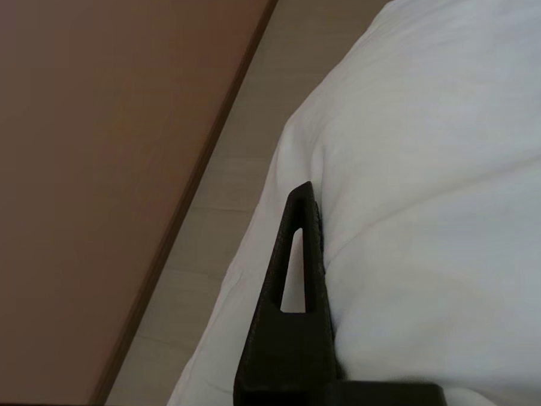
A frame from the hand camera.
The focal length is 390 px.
[request] From the camera, how far is the point at x=74, y=277? Reply in plain English.
[reply] Its depth is about 2.8 ft.
[request] What is the distance between the camera and the point at x=93, y=394? Reply in plain English.
[reply] The camera is 3.0 ft from the point at x=93, y=394.
[request] What depth would a depth sensor at the camera report for the point at x=248, y=68? Reply in plain English.
[reply] I'd estimate 4.7 ft.
[request] between the point at x=220, y=108 and the point at x=109, y=265 which is further from camera
Reply in plain English.
[reply] The point at x=220, y=108 is deeper.
[request] Guess how far the point at x=328, y=37 is from the lens. Reply in plain English.
[reply] Roughly 4.6 ft.
[request] Where along the depth axis is the point at x=247, y=27, counting from the camera? Reply in plain English.
[reply] Estimated at 4.7 ft.
[request] How far off is the point at x=109, y=265 from the point at x=93, y=394? Reply in plain English.
[reply] Roughly 1.0 ft.
